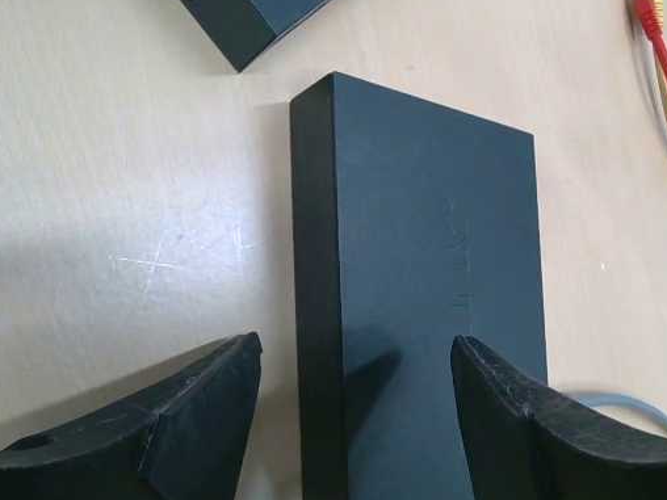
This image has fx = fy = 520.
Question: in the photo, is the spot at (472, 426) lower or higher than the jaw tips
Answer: Lower.

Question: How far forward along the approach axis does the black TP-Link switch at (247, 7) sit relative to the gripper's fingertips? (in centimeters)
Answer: 6.1 centimeters.

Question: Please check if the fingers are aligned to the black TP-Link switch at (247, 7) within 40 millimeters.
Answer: No.

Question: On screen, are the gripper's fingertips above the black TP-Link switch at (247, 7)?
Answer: No.

